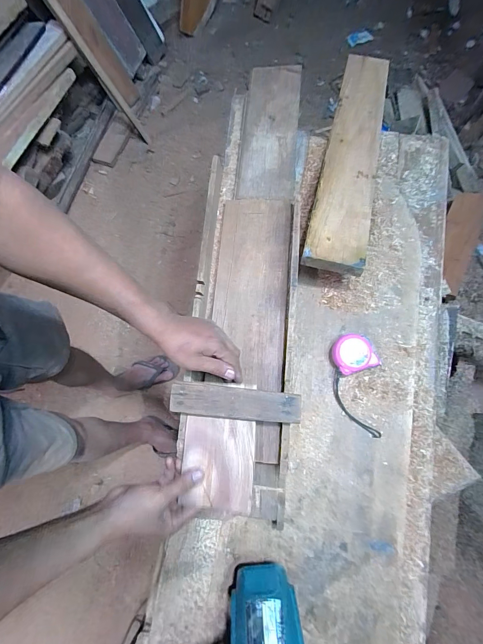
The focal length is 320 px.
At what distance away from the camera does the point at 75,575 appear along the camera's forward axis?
1.031 meters

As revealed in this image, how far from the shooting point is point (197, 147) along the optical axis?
56.33 inches

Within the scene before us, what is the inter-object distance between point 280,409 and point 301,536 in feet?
0.746

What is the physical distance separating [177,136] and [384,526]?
162.7 centimetres

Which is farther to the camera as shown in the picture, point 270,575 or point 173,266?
point 173,266

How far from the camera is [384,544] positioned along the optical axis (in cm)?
50.1

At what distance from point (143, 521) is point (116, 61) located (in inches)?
69.34

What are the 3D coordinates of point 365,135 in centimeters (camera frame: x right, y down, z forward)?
(27.1, -40.8, 69.1)

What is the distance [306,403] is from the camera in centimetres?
56.5

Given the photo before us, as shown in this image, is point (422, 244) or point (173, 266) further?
point (173, 266)

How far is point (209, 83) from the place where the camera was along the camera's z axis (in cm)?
153.9

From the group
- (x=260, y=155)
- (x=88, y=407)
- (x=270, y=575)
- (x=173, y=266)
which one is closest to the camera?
(x=270, y=575)

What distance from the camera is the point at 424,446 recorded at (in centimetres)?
54.5

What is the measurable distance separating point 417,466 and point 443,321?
14.46 inches

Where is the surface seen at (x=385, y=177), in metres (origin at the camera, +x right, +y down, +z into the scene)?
(0.315, -0.320, 0.697)

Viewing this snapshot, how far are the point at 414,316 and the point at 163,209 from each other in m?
1.156

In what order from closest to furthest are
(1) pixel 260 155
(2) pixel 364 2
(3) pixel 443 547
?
(1) pixel 260 155
(3) pixel 443 547
(2) pixel 364 2

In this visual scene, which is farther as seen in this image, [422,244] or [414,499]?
[422,244]

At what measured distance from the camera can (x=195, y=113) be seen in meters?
1.522

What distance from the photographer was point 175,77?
60.96 inches

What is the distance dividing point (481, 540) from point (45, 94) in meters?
2.307

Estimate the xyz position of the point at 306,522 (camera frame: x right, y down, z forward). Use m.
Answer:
(0.104, 0.321, 0.516)

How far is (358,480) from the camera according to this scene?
52.7 centimetres
